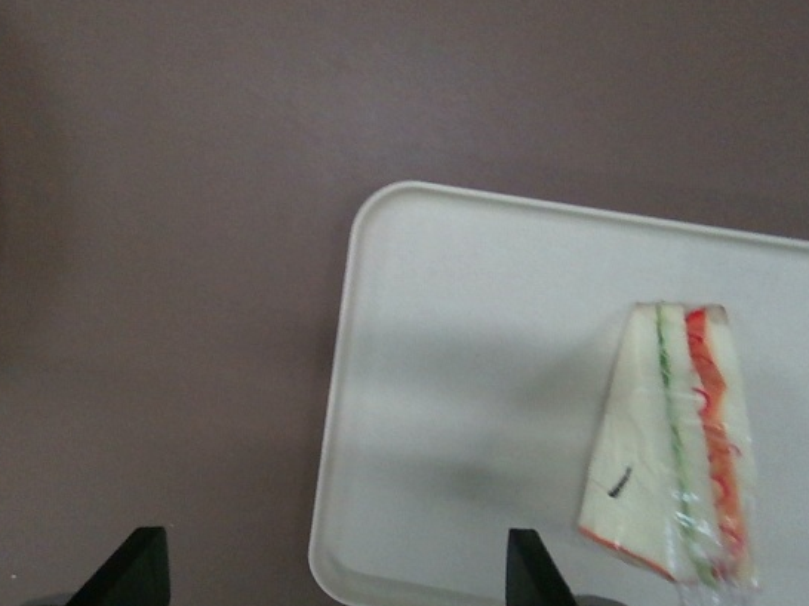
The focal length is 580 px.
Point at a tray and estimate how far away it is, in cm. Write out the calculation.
Location: (488, 300)
Edges: (583, 592), (641, 216)
Span in pixels = sqrt((641 - 583)^2 + (592 - 216)^2) = 380 px
Physical span: about 22.9 cm
Depth = focal length * physical span / span in pixels = 580 * 22.9 / 380 = 35.0 cm
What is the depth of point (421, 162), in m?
0.32
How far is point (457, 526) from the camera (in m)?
0.36
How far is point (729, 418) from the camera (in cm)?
28.1
